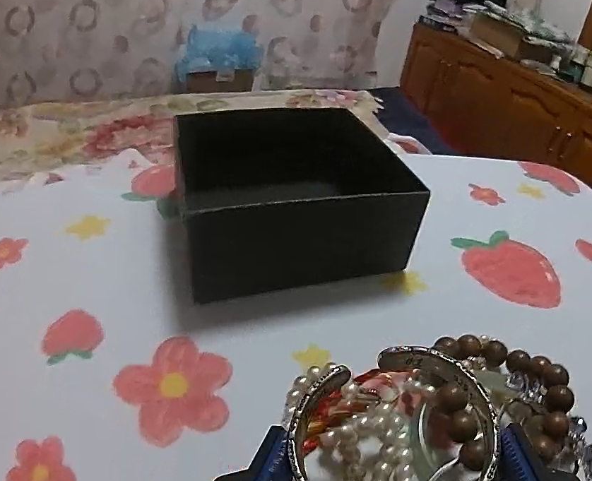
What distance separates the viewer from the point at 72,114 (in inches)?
46.25

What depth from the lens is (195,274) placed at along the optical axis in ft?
0.693

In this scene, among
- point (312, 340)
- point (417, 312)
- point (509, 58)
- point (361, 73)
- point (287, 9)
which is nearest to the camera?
point (312, 340)

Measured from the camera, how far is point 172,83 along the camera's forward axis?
6.429 feet

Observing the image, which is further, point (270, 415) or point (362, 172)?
point (362, 172)

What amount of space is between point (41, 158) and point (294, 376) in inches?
42.02

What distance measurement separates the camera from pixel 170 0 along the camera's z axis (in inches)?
67.82

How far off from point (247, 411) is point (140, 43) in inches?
80.07

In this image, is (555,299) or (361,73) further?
(361,73)

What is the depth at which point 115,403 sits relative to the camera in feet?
0.570

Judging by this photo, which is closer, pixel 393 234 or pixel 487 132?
pixel 393 234

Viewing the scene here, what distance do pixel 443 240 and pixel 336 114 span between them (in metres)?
0.123

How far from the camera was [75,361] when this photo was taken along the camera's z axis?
191mm

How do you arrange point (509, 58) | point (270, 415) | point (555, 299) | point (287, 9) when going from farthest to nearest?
point (287, 9)
point (509, 58)
point (555, 299)
point (270, 415)

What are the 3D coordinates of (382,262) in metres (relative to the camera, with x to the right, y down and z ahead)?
(0.050, 0.013, 0.249)

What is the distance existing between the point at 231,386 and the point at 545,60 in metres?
1.856

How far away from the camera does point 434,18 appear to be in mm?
1990

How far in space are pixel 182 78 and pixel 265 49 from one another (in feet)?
1.465

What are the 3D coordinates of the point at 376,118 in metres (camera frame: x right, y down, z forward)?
(0.236, -0.389, 1.317)

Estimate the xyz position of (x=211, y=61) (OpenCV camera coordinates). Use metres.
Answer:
(-0.415, -0.818, 1.850)

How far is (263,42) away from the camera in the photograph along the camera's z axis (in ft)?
6.462

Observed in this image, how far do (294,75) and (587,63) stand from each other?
1.365 meters

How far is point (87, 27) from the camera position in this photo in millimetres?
1644
